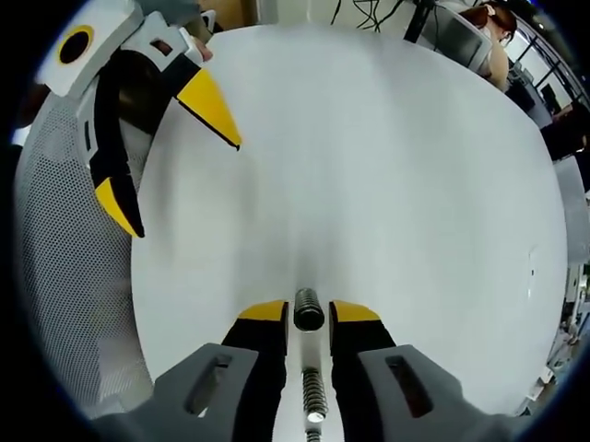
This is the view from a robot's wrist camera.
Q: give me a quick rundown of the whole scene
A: A mostly bare white work surface fills the view, with yellow-tipped gripper fingers around a dark ribbed metal piece at the bottom. Another gripper reaches in from one side, next to a grey perforated surface. There are cables at the top edge and part of a person in the background.
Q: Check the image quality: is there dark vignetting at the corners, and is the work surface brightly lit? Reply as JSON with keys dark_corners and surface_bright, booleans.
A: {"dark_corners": true, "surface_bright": true}
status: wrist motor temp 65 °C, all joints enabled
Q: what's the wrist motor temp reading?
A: The wrist motor temp is 65 °C.
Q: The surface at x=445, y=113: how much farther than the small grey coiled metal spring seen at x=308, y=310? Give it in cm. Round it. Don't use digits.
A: Ten centimetres
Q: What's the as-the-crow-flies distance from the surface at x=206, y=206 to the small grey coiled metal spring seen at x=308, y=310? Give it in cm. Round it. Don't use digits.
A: Twelve centimetres
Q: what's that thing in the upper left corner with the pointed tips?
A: It's a second gripper, white and black with yellow-tipped jaws.
